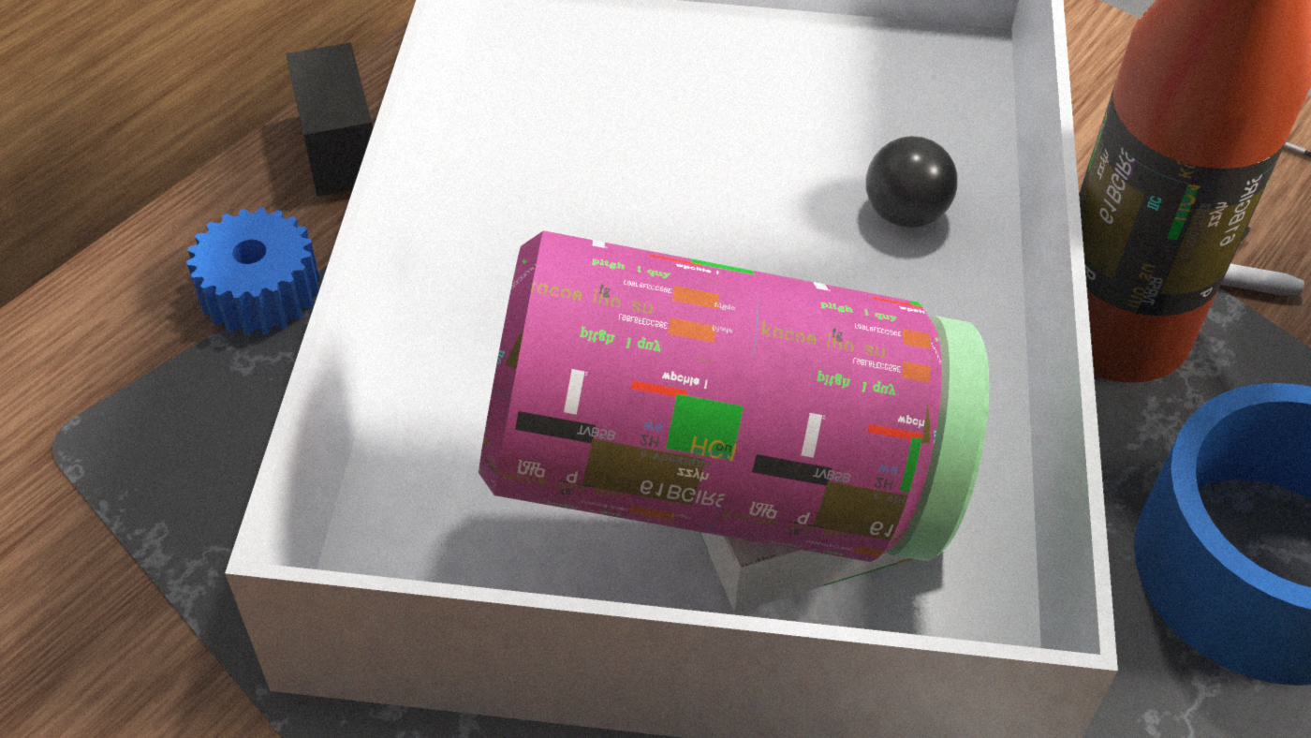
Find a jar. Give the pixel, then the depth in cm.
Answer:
(733, 402), 44.7 cm

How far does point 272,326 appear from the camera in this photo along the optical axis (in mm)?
611

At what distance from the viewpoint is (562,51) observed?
71.4 cm

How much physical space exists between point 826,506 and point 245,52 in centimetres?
64.7

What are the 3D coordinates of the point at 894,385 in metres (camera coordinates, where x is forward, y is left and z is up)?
(0.453, -0.070, -0.005)

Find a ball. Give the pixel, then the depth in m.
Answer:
(911, 182), 0.619 m

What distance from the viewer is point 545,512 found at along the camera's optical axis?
555 mm

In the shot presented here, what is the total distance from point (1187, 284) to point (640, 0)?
306 millimetres

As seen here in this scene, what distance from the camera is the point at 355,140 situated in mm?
640

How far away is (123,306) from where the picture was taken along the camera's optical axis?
61.8cm

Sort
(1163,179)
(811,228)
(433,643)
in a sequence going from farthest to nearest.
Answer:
(811,228), (1163,179), (433,643)

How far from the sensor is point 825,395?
1.474 ft

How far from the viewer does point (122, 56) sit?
89.3 centimetres

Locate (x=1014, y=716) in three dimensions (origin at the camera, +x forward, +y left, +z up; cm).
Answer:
(46.8, -10.9, -10.5)

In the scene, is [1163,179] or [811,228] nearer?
[1163,179]

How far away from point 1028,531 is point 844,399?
140 millimetres

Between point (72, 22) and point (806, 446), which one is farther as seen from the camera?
point (72, 22)

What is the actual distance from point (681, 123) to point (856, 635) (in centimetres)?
30.7

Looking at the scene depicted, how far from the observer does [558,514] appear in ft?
1.82
